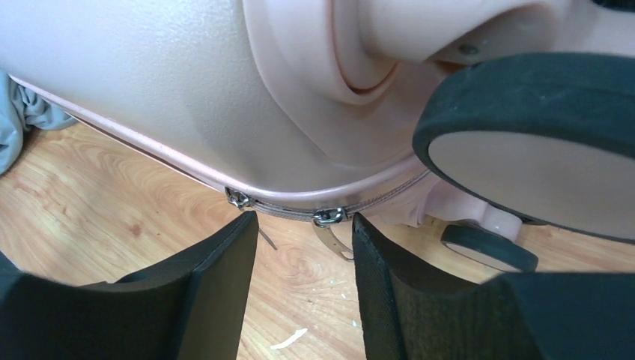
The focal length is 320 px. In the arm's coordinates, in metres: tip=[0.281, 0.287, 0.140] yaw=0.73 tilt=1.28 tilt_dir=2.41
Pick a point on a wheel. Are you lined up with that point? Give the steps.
Wheel: at (484, 247)
Where the gripper would land if lowered straight down: (301, 220)
Offset right in the image ~ 0.082 m
Offset up in the image ~ -0.005 m
Image right, in the arm's axes = (cos(yaw), sin(yaw)) = (cos(0.73), sin(0.73)) = (0.745, 0.667)
Image up, in the arm's axes = (-sin(yaw), cos(yaw)) = (-0.667, 0.745)
Move = offset right * image right + offset up * image up = 0.082 * (0.745, 0.667) + (-0.005) * (-0.667, 0.745) = (0.064, 0.051) m
Goal = tip + move = (0.281, 0.287) + (0.064, 0.051) = (0.345, 0.338) m
Length of the move = sqrt(0.064**2 + 0.051**2) = 0.082 m
Lined up (within 0.02 m)? 0.082 >= 0.02, so no
